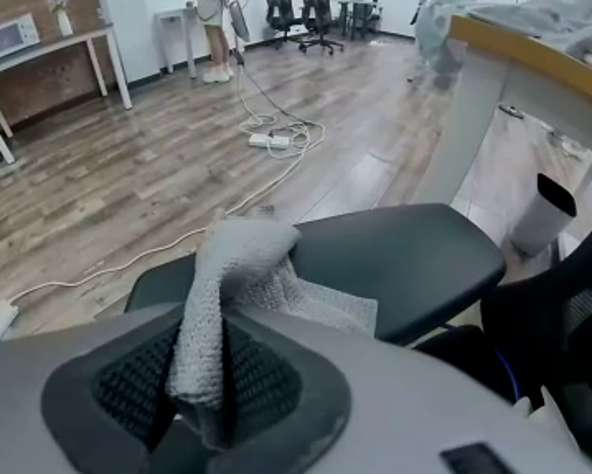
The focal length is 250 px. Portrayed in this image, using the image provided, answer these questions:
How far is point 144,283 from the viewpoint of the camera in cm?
11.8

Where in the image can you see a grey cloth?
(230, 284)

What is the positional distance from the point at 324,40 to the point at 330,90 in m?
1.854

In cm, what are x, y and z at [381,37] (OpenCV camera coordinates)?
(205.7, -383.1, 424.7)

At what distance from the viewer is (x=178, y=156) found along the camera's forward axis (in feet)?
3.976

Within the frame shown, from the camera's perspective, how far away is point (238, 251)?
113mm

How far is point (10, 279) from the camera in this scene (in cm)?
58.8

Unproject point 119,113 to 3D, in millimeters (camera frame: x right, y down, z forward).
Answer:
(-1408, -996, 1510)

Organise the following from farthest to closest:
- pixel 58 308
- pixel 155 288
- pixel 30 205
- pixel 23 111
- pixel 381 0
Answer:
pixel 381 0 > pixel 23 111 > pixel 30 205 > pixel 58 308 > pixel 155 288

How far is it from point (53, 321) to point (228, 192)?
2.829 ft

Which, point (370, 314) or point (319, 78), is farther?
point (319, 78)

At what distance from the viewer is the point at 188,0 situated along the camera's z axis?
1829 mm

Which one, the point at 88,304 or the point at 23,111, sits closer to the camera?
the point at 88,304

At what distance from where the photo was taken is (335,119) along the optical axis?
162.5 cm

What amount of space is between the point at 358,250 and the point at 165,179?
1177 millimetres

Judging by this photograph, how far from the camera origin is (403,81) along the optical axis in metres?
2.345

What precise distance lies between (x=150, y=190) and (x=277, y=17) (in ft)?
11.578

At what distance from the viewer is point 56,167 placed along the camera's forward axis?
1.022m
